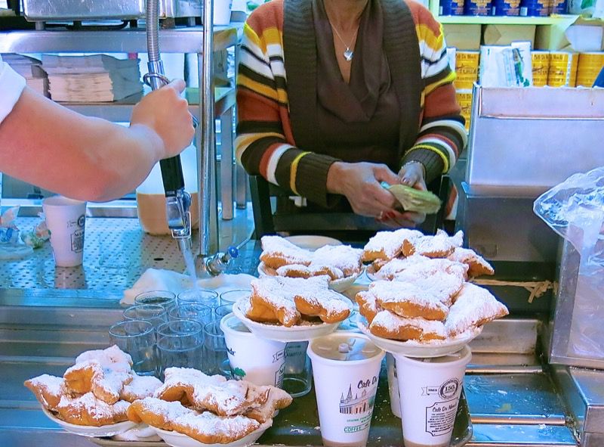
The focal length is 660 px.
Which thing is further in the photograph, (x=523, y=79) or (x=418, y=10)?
(x=418, y=10)

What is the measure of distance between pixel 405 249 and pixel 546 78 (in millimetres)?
2020

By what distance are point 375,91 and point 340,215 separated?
0.37m

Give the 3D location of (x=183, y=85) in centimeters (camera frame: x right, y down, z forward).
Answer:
(-19, -22, 106)

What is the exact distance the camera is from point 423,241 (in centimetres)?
109

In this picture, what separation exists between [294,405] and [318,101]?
45.0 inches

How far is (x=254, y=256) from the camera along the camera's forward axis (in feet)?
5.02

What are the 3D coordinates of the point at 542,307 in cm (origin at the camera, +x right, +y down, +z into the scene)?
(42, 15, 116)

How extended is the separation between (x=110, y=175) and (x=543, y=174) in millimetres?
796

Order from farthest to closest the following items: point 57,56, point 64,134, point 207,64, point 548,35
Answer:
point 548,35 → point 57,56 → point 207,64 → point 64,134

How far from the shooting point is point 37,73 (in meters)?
1.43

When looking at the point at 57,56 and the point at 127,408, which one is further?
the point at 57,56

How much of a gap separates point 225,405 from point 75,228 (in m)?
0.75

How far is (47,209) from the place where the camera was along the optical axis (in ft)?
4.55

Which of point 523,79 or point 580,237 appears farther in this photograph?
point 523,79

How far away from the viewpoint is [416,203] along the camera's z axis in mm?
1673

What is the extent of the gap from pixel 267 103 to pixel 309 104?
12 cm

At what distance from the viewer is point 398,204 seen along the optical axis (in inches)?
67.8

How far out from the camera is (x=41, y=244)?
157 centimetres

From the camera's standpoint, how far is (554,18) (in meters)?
2.80

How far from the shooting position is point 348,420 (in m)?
0.82

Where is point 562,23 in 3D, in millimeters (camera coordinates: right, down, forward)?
(1095, -840, 2773)

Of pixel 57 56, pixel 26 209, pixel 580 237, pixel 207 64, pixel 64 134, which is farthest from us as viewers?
pixel 26 209
